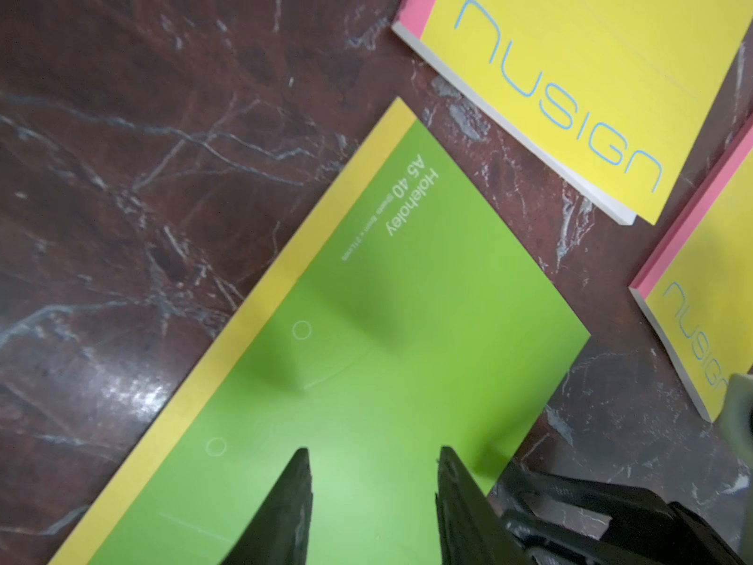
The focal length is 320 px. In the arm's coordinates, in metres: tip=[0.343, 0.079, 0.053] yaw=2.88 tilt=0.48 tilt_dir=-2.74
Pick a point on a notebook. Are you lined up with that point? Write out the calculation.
Notebook: at (404, 338)
Spot straight below the gripper: (338, 398)
Gap right in the picture ≈ 0.029 m
Gap up in the picture ≈ 0.021 m
Picture right, in the arm's axes = (cos(yaw), sin(yaw)) = (cos(2.88), sin(2.88)) = (-0.966, 0.259)
Picture up, in the arm's axes = (-sin(yaw), cos(yaw)) = (-0.259, -0.966)
Move = gap right × picture right + gap up × picture up = 0.029 × (-0.966, 0.259) + 0.021 × (-0.259, -0.966) = (-0.033, -0.013) m
Goal = tip + move = (0.343, 0.079) + (-0.033, -0.013) = (0.310, 0.066) m
Length of the move = √((-0.033)² + (-0.013)²) = 0.035 m
Lined up (within 0.02 m)? 0.035 ≥ 0.02, so no
